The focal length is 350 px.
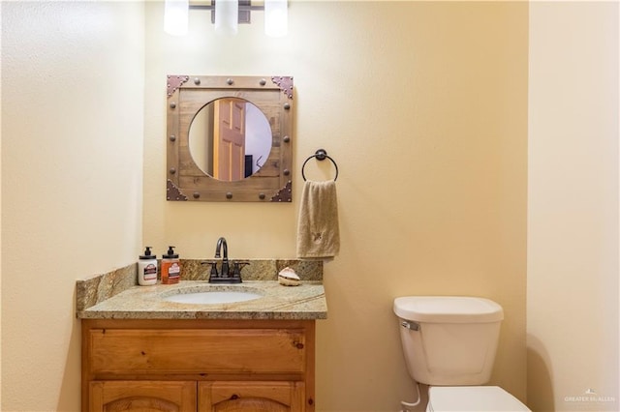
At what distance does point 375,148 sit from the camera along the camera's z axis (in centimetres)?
161

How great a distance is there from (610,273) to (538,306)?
0.44 meters

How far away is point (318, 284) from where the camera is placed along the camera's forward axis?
1537 millimetres

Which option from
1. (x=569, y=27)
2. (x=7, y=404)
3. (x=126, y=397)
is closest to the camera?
(x=7, y=404)

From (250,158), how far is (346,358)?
1.02 meters

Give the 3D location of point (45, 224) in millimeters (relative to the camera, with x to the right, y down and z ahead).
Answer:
(-719, 51, 946)

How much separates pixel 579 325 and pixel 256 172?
55.4 inches

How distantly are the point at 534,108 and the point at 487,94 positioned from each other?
21cm

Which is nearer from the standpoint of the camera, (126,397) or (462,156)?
(126,397)

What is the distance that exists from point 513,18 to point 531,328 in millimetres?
1426

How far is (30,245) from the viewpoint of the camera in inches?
35.3

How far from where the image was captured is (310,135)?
1620 millimetres

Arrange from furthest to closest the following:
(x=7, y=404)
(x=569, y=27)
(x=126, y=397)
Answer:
(x=569, y=27) → (x=126, y=397) → (x=7, y=404)

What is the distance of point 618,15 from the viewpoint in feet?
3.74

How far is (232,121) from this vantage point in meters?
1.61

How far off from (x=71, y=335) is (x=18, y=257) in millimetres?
341

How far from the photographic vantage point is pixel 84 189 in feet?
3.72

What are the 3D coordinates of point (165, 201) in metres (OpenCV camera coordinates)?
(-0.67, -0.02, 1.62)

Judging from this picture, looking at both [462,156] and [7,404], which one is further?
[462,156]

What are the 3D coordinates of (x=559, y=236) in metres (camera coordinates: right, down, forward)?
(1.00, 0.12, 1.39)

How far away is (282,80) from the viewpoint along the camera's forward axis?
1.60 metres

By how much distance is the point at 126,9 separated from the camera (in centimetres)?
143

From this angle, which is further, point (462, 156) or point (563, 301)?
point (462, 156)
